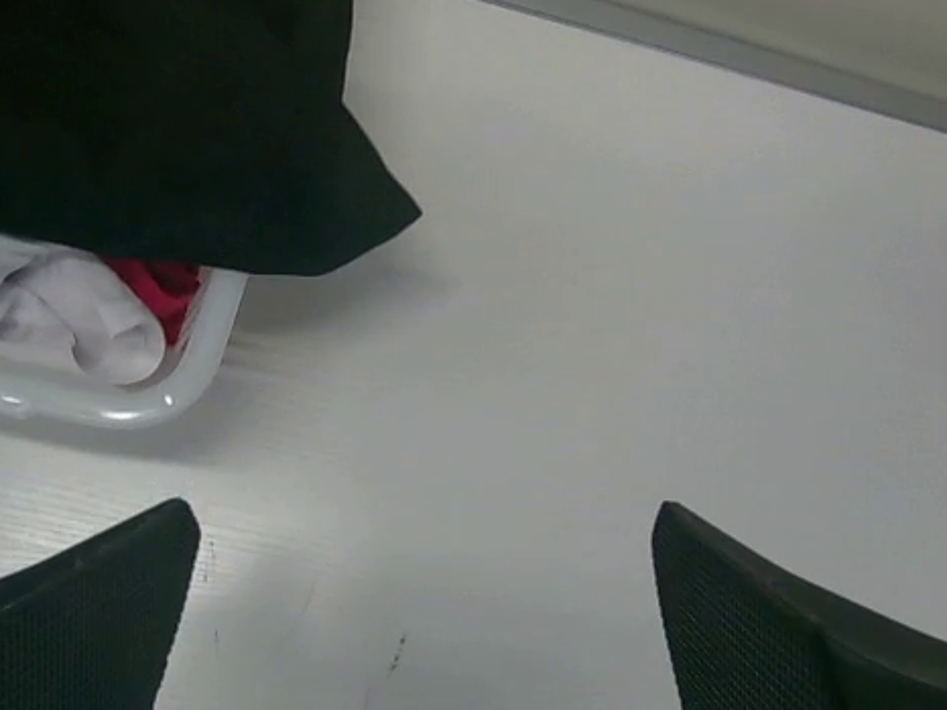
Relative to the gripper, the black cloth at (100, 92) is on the left.
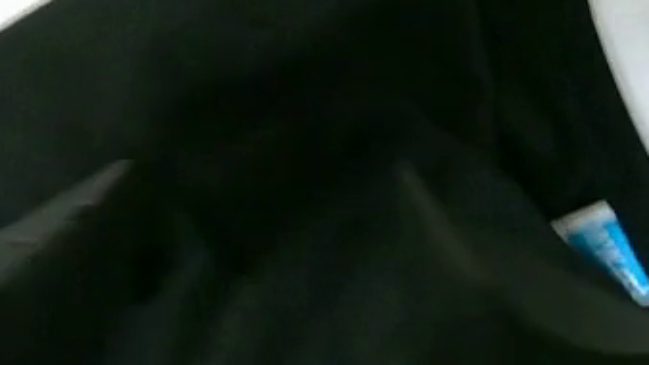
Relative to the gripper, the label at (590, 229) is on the right.
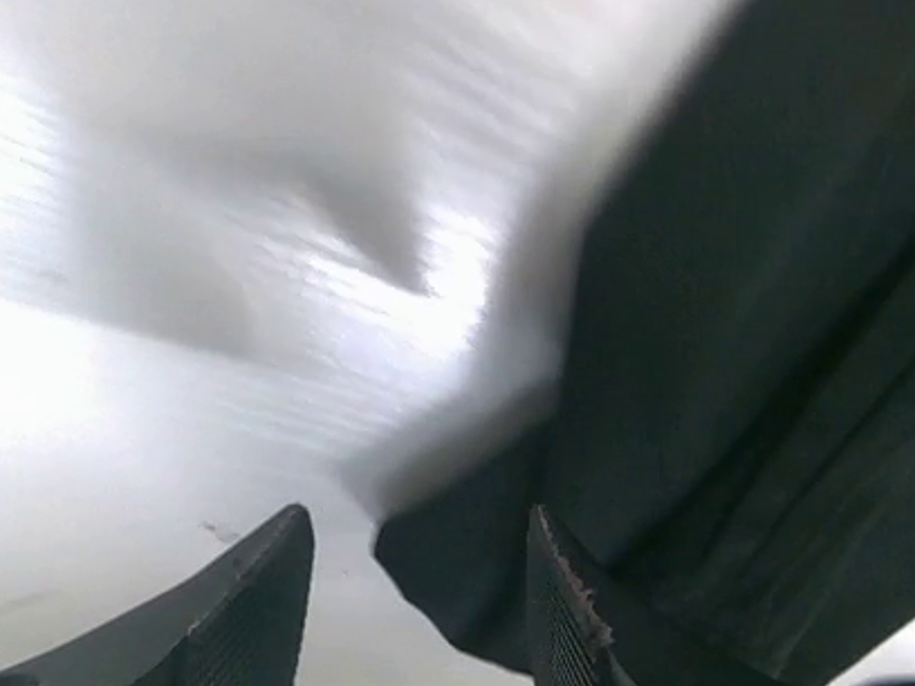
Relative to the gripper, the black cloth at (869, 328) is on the right.
